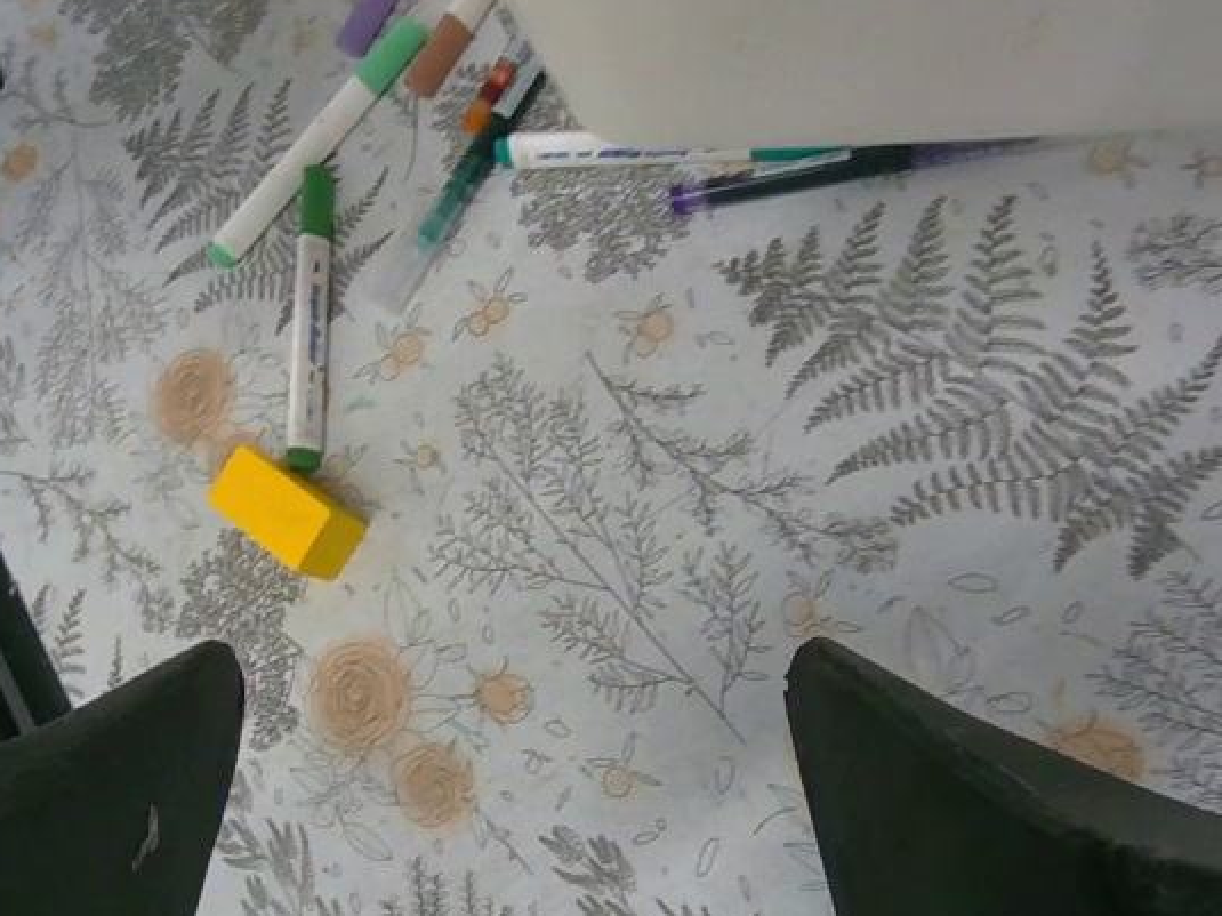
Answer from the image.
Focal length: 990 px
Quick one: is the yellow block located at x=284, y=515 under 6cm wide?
yes
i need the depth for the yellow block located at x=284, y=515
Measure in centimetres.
34.4
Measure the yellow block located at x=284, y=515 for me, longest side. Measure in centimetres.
5.6
